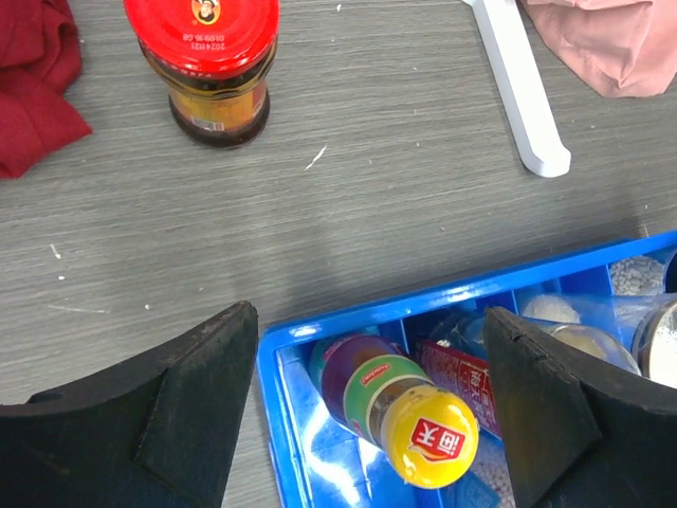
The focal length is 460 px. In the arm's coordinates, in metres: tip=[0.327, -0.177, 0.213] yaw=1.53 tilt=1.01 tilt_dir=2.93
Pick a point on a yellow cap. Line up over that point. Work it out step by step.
Yellow cap: at (431, 425)
Going straight down, the gripper lands at: (312, 311)
Gap right in the image ~ 0.023 m
Gap up in the image ~ -0.039 m
Image right, in the arm's axes = (cos(yaw), sin(yaw)) = (cos(1.53), sin(1.53)) = (0.041, 0.999)
Image up, in the arm's axes = (-sin(yaw), cos(yaw)) = (-0.999, 0.041)
Move = gap right * image right + gap up * image up = 0.023 * (0.041, 0.999) + (-0.039) * (-0.999, 0.041) = (0.040, 0.021) m
New position = tip + move = (0.327, -0.177) + (0.040, 0.021) = (0.367, -0.156) m
Length of the move = sqrt(0.040**2 + 0.021**2) = 0.045 m
Already lined up (within 0.02 m)? 0.045 >= 0.02, so no
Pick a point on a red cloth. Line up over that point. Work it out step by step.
Red cloth: at (4, 50)
Going straight down, the gripper lands at: (312, 311)
Gap right in the image ~ -0.180 m
Gap up in the image ~ 0.150 m
Image right, in the arm's axes = (cos(yaw), sin(yaw)) = (cos(1.53), sin(1.53)) = (0.041, 0.999)
Image up, in the arm's axes = (-sin(yaw), cos(yaw)) = (-0.999, 0.041)
Move = gap right * image right + gap up * image up = -0.180 * (0.041, 0.999) + 0.150 * (-0.999, 0.041) = (-0.157, -0.174) m
New position = tip + move = (0.327, -0.177) + (-0.157, -0.174) = (0.170, -0.351) m
Length of the move = sqrt((-0.157)**2 + (-0.174)**2) = 0.234 m
Already lined up (within 0.02 m)? 0.234 >= 0.02, so no
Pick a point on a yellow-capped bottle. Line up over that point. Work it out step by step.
Yellow-capped bottle: at (384, 399)
Going straight down, the gripper lands at: (312, 311)
Gap right in the image ~ 0.013 m
Gap up in the image ~ -0.034 m
Image right, in the arm's axes = (cos(yaw), sin(yaw)) = (cos(1.53), sin(1.53)) = (0.041, 0.999)
Image up, in the arm's axes = (-sin(yaw), cos(yaw)) = (-0.999, 0.041)
Move = gap right * image right + gap up * image up = 0.013 * (0.041, 0.999) + (-0.034) * (-0.999, 0.041) = (0.034, 0.012) m
New position = tip + move = (0.327, -0.177) + (0.034, 0.012) = (0.361, -0.165) m
Length of the move = sqrt(0.034**2 + 0.012**2) = 0.036 m
Already lined up (within 0.02 m)? 0.036 >= 0.02, so no
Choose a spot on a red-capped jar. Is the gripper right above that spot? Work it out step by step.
Red-capped jar: at (206, 37)
Going straight down, the gripper lands at: (312, 311)
Gap right in the image ~ -0.060 m
Gap up in the image ~ 0.119 m
Image right, in the arm's axes = (cos(yaw), sin(yaw)) = (cos(1.53), sin(1.53)) = (0.041, 0.999)
Image up, in the arm's axes = (-sin(yaw), cos(yaw)) = (-0.999, 0.041)
Move = gap right * image right + gap up * image up = -0.060 * (0.041, 0.999) + 0.119 * (-0.999, 0.041) = (-0.121, -0.055) m
New position = tip + move = (0.327, -0.177) + (-0.121, -0.055) = (0.206, -0.232) m
Length of the move = sqrt((-0.121)**2 + (-0.055)**2) = 0.133 m
Lined up (within 0.02 m)? 0.133 >= 0.02, so no
